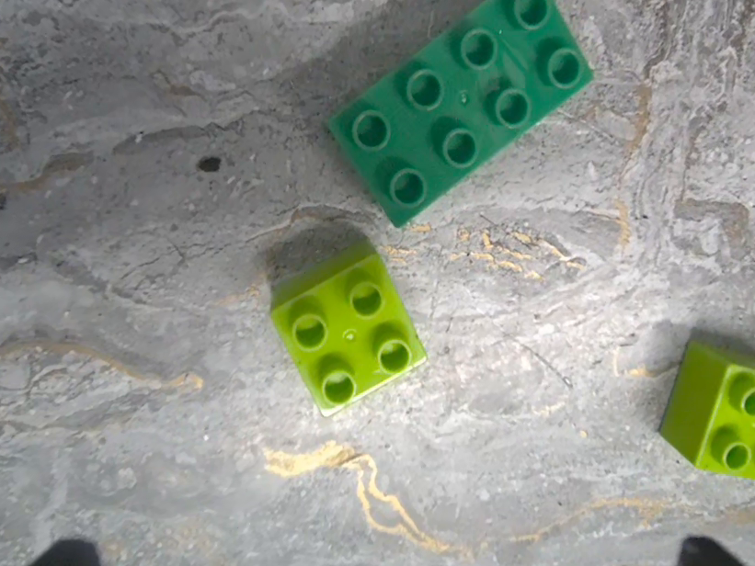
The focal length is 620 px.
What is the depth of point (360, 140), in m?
0.147
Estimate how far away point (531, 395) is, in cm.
18.9
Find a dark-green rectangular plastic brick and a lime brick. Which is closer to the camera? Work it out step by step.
Dark-green rectangular plastic brick: pixel (503, 67), depth ≈ 15.1 cm
Lime brick: pixel (736, 420), depth ≈ 18.0 cm
Depths: 15.1 < 18.0
Closer to the camera: dark-green rectangular plastic brick
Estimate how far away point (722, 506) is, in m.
0.207
